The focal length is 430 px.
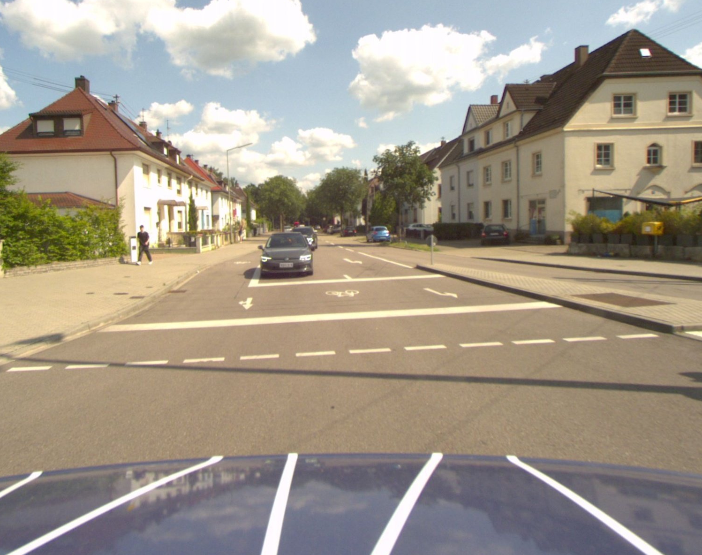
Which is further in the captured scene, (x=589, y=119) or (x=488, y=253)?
(x=589, y=119)

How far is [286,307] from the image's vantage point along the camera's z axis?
930 centimetres

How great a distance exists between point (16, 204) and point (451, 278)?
14288mm

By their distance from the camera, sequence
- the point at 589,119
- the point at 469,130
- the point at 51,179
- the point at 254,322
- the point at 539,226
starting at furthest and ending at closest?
1. the point at 469,130
2. the point at 539,226
3. the point at 589,119
4. the point at 51,179
5. the point at 254,322

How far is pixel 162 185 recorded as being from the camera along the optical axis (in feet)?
95.6

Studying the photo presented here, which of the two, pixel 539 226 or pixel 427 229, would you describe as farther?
pixel 427 229

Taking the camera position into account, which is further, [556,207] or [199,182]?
[199,182]

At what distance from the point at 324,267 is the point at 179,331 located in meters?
10.3

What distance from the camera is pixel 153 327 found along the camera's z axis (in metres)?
7.79

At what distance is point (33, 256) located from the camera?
13.6 m

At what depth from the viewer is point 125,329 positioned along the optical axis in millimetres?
7632

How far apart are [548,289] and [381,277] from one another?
16.2ft

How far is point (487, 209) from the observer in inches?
1510

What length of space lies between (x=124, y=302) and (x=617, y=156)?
28.9 meters

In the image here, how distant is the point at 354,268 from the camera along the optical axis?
55.2ft

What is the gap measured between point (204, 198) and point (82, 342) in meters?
39.7

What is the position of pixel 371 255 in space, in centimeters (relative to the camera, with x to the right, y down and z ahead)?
(86, -119, 2259)

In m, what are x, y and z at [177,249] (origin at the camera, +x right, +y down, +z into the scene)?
(-10.58, -1.69, 24.46)

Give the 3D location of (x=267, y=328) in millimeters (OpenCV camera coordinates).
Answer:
(-1551, 898, 7595)

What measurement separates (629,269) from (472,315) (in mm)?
9967

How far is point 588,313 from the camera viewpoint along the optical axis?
7701 mm

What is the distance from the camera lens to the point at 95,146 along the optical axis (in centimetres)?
2280

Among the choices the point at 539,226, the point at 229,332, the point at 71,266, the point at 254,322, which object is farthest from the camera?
the point at 539,226
